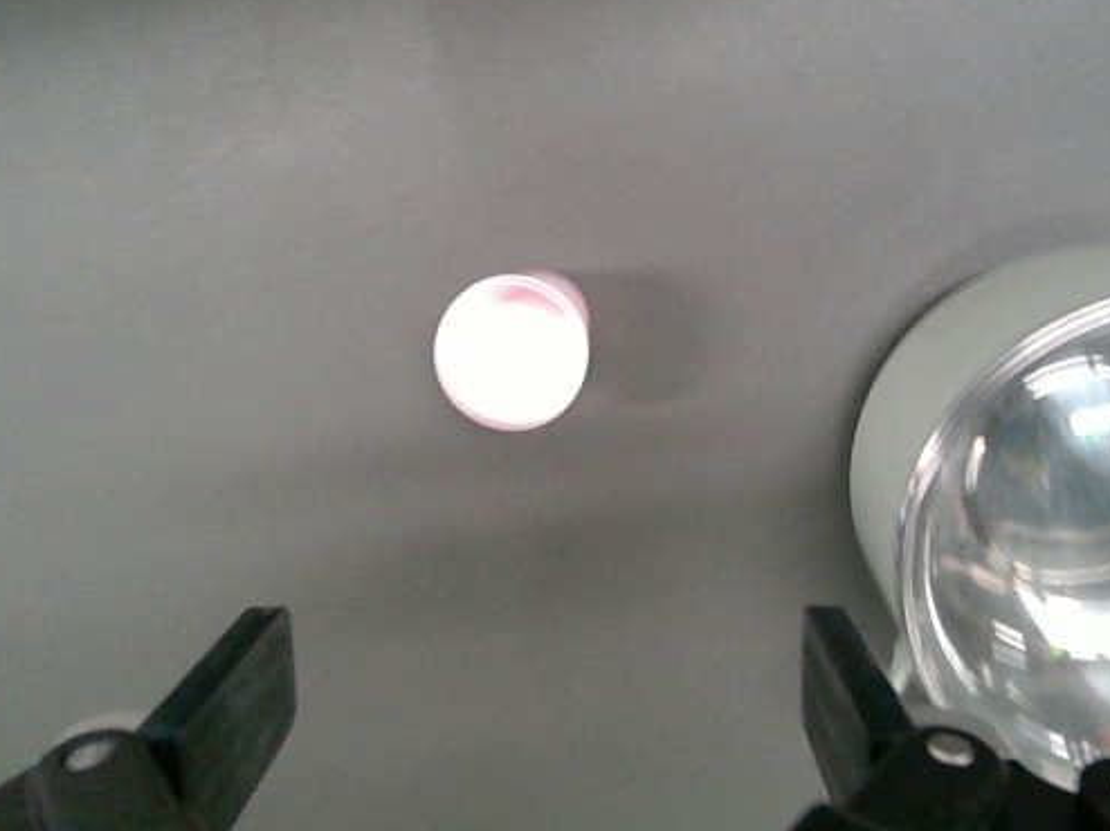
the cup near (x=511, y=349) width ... 0.082 metres.
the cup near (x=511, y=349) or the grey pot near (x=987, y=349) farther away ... The cup.
